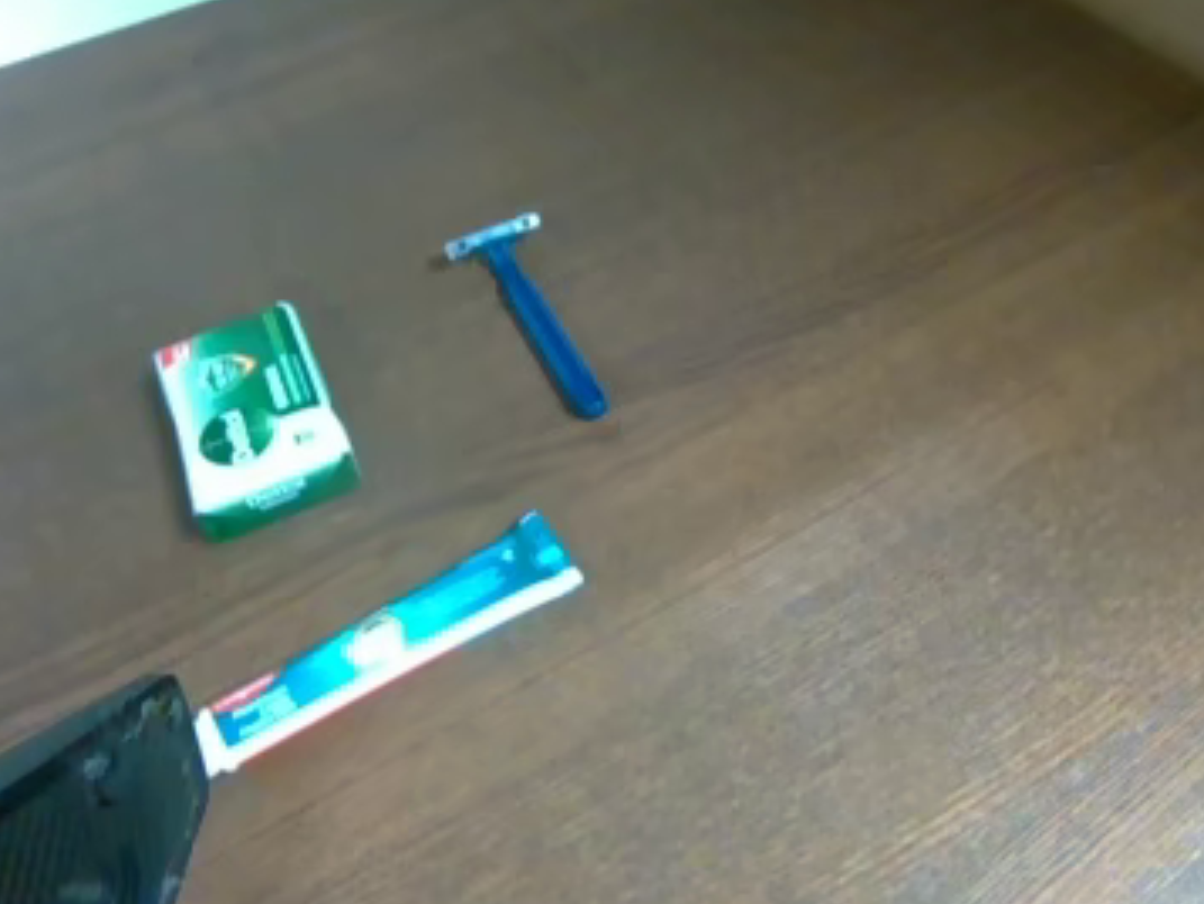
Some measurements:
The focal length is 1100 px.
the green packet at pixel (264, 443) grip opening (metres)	0.055
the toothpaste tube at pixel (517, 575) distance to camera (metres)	0.384
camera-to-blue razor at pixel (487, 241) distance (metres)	0.499
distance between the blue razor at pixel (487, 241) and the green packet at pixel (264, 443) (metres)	0.142
